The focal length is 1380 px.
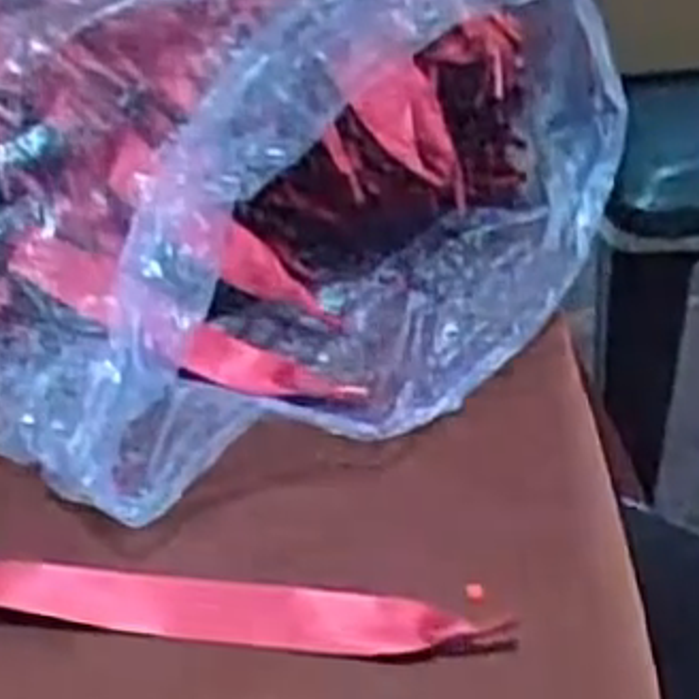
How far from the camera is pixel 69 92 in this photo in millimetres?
511

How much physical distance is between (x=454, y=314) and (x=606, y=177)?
0.07 meters

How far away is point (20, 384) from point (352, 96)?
15.3 cm

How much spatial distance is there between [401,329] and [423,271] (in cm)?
2.5

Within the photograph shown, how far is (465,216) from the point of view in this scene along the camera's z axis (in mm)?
518

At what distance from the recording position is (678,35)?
676mm

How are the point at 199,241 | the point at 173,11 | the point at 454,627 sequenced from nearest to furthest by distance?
the point at 454,627 → the point at 199,241 → the point at 173,11

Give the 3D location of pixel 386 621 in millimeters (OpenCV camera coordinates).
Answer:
(11, 82, 421)

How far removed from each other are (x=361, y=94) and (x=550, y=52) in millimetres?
83

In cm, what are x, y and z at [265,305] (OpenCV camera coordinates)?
(-3.1, -1.6, 50.1)

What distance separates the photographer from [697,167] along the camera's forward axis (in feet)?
2.17

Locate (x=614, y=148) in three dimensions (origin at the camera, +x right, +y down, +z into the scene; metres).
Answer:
(0.095, -0.073, 0.509)

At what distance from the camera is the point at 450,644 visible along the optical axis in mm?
411

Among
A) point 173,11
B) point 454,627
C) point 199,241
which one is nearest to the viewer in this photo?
point 454,627

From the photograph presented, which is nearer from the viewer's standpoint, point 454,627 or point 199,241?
point 454,627

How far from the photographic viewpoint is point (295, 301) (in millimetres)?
498

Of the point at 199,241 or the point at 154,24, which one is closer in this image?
the point at 199,241

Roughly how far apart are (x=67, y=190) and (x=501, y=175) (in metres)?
0.17

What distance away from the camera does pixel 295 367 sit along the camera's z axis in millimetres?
480

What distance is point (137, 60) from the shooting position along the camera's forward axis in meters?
0.53

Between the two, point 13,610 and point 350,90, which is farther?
point 350,90

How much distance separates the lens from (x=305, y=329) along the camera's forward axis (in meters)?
0.50

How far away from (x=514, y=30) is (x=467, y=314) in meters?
0.11
